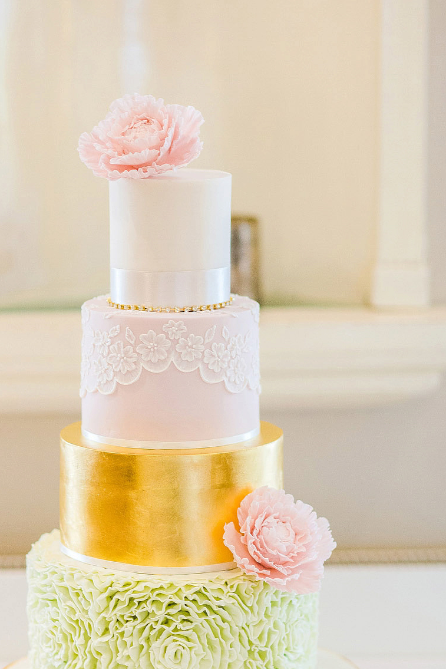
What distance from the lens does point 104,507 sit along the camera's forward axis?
1233 mm

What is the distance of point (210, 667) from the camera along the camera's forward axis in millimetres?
1177

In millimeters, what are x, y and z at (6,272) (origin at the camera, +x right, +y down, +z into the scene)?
(-416, -120, 2003)

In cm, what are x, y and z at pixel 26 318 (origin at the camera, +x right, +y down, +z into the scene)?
(-36, -3, 191)

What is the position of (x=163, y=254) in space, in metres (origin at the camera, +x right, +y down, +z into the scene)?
(-0.07, -0.09, 1.23)

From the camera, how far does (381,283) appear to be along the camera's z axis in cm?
196

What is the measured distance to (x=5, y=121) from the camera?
6.45 ft

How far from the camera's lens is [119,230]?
125 cm

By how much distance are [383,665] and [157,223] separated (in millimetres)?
1051

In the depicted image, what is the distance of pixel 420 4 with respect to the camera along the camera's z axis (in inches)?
75.4

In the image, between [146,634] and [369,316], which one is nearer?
[146,634]

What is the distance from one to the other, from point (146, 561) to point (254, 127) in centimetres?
105

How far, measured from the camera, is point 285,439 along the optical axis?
6.62ft

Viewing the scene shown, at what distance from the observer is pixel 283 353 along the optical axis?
1.89m

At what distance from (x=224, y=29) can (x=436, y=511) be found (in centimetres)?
101

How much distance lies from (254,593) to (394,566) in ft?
2.61

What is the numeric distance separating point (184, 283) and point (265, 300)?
0.83m

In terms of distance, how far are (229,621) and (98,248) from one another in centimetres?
101

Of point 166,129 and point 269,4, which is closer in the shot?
point 166,129

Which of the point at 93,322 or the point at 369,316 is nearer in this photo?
the point at 93,322

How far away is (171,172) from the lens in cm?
126
